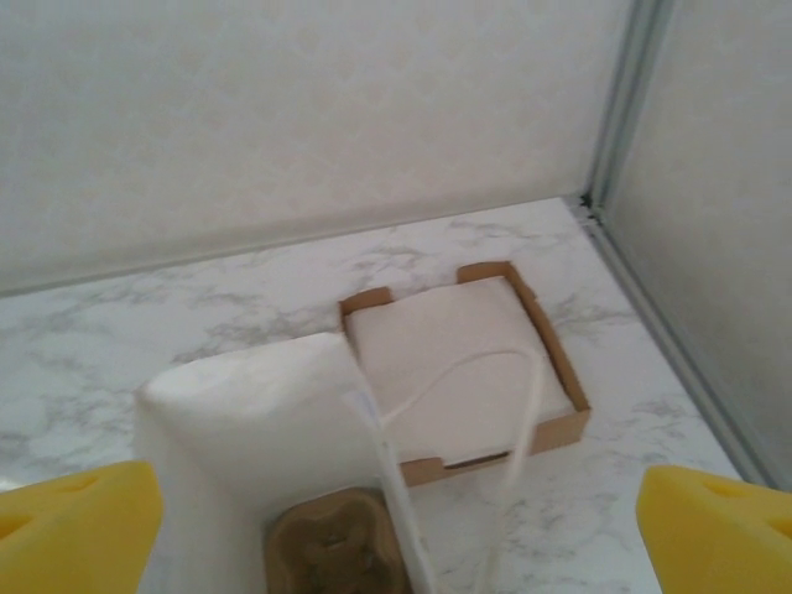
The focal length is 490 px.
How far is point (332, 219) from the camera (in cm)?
71.6
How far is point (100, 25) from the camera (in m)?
0.475
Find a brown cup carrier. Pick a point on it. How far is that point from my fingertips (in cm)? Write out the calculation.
Where the fingertips would meet: pixel (398, 489), depth ≈ 9.3 cm
Brown cup carrier: pixel (328, 545), depth ≈ 42.1 cm
Forward = object depth − fingertip depth = 42.1 − 9.3 = 32.8 cm
Right of the fingertips ≈ -5.9 cm
Down from the fingertips ≈ 17.6 cm
Distance = √(forward² + right² + down²) = √(32.8² + (-5.9)² + 17.6²) = 37.7 cm
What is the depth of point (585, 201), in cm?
74.1
